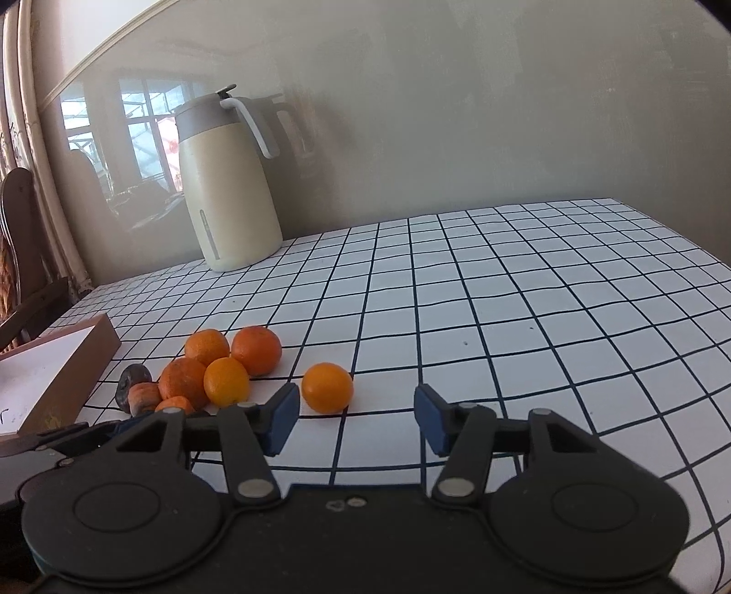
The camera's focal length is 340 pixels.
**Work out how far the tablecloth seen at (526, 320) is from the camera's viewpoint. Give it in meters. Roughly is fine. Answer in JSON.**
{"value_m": 0.24}

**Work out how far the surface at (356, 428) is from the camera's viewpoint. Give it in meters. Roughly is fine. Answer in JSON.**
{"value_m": 0.19}

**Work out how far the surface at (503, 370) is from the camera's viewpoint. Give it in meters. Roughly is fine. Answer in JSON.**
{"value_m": 0.20}

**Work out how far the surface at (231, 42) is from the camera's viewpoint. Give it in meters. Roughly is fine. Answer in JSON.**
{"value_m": 0.42}

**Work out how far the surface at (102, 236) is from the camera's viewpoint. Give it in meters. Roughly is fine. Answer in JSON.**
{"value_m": 0.64}

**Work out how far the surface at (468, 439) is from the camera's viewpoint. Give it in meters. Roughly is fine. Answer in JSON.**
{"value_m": 0.07}

